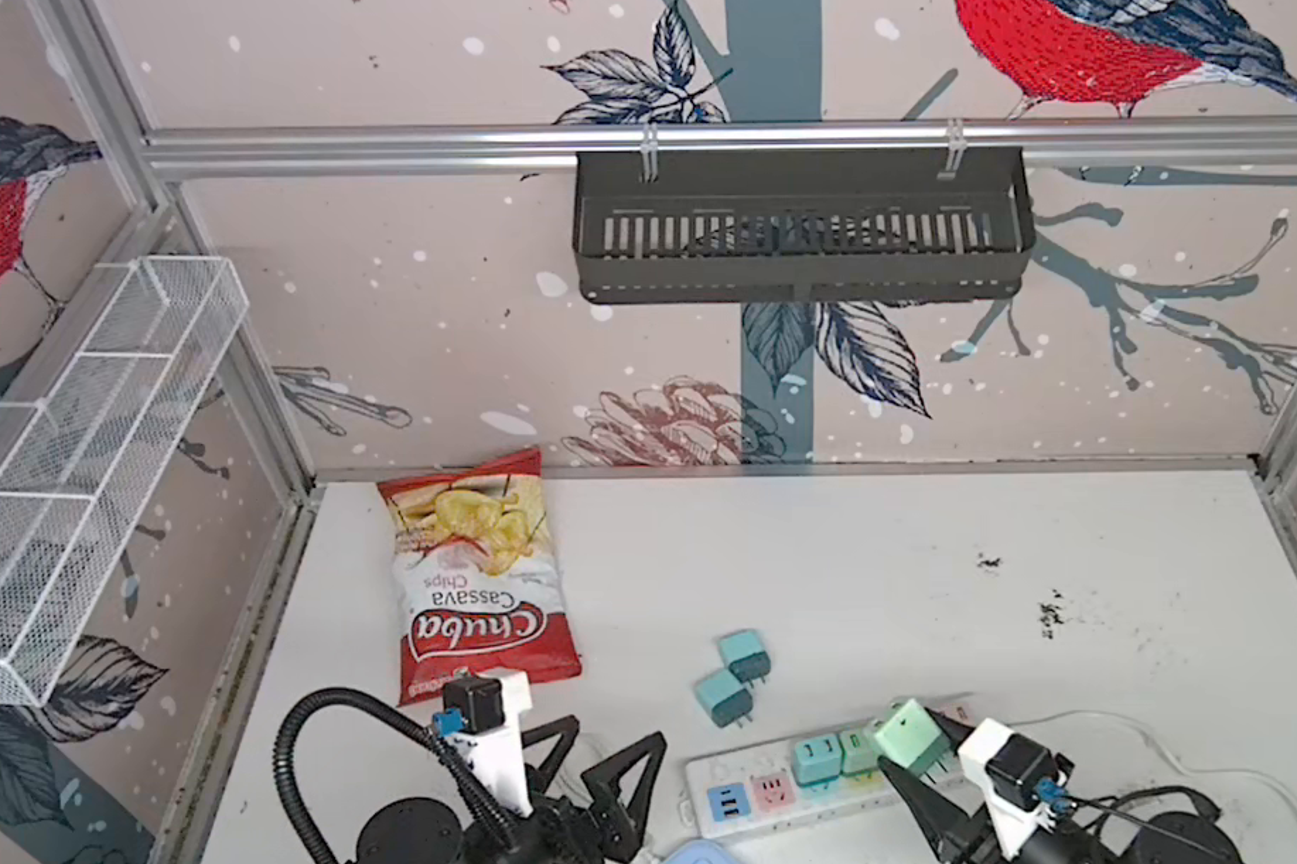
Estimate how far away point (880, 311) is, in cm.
112.4
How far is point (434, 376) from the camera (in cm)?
117.2
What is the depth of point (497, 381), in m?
1.179
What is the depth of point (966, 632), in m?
1.079
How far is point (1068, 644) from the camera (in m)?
1.080
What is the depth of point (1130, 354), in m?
1.162
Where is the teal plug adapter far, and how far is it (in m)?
(744, 649), 1.045 m
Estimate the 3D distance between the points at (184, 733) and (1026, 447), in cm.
100.4
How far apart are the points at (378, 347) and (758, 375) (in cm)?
42.8
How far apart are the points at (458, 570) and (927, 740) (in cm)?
57.2
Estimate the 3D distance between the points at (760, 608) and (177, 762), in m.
0.612
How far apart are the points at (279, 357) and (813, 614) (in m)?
0.662
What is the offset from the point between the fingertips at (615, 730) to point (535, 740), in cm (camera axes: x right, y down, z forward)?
-5.9, 0.7, 0.1
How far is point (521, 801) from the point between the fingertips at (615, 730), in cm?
10.6
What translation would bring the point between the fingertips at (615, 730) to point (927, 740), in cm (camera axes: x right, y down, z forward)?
21.5, -0.3, -5.6
